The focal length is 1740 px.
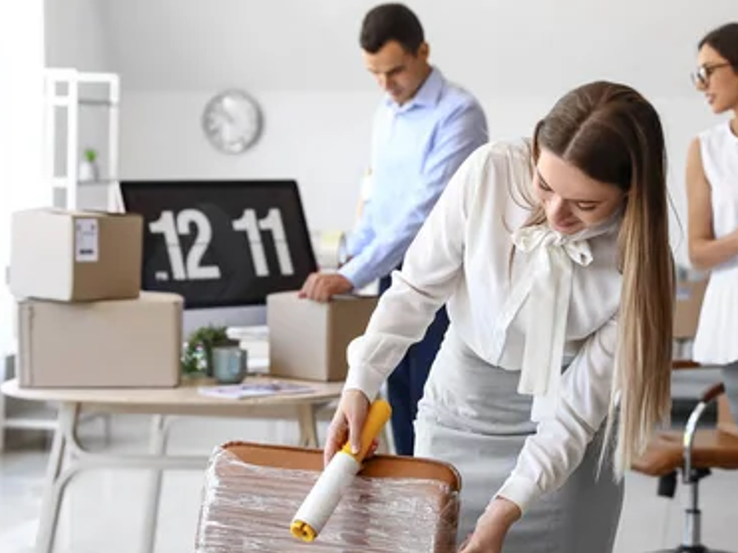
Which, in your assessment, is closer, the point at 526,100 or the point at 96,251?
the point at 96,251

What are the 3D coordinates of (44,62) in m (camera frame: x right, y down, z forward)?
(-1.29, -0.85, 6.98)

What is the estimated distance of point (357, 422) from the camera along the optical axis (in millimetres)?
2366

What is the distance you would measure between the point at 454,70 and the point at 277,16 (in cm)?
84

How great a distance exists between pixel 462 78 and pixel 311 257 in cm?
367

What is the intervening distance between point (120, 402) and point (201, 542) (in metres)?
1.35

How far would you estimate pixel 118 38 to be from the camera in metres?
7.90

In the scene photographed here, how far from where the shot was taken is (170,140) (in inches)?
320

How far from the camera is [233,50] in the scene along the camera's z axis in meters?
7.95

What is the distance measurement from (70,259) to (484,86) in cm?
440

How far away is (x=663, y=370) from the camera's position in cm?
243

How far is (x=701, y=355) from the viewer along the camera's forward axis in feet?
12.6

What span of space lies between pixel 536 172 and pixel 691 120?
18.3ft

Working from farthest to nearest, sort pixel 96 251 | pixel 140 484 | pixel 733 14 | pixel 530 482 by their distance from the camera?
pixel 733 14
pixel 140 484
pixel 96 251
pixel 530 482

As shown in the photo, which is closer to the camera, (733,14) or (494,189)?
(494,189)

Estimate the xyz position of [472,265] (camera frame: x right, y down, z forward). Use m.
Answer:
(0.15, -0.02, 2.54)

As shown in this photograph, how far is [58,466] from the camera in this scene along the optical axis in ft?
12.9

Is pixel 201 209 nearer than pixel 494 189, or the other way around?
pixel 494 189

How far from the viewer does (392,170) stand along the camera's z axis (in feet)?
15.5

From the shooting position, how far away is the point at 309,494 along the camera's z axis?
232 centimetres

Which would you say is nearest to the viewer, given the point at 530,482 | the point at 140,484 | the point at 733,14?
the point at 530,482

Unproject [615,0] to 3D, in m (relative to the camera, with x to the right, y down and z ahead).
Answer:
(1.07, -1.19, 7.48)

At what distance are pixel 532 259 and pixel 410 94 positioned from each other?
2.17 metres
